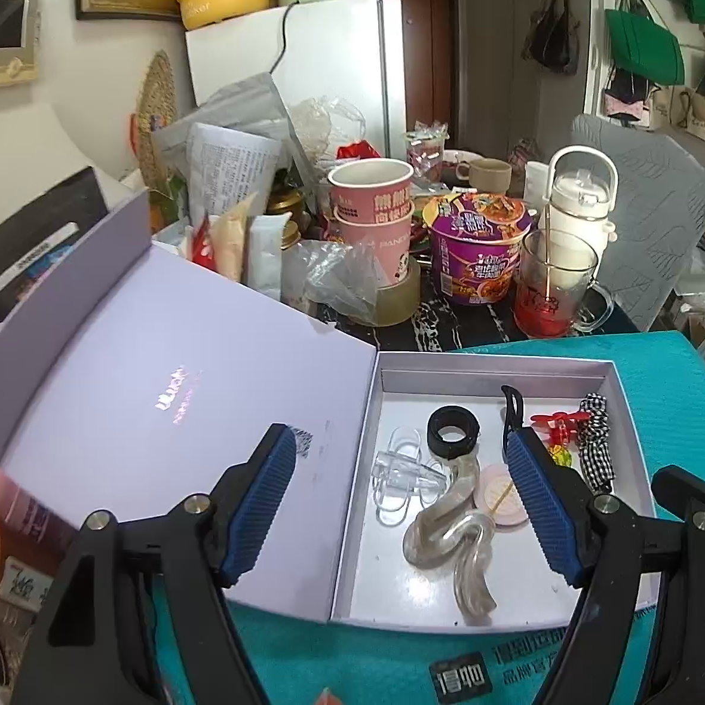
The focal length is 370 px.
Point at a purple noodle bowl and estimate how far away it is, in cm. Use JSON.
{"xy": [481, 245], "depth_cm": 39.1}
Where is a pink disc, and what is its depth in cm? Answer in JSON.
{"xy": [494, 492], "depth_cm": 26.1}
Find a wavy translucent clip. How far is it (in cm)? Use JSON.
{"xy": [454, 532], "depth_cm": 22.2}
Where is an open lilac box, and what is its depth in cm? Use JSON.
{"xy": [636, 454], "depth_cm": 23.6}
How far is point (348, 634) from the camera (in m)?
0.20
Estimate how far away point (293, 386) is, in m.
0.25
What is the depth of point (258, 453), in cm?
9.4
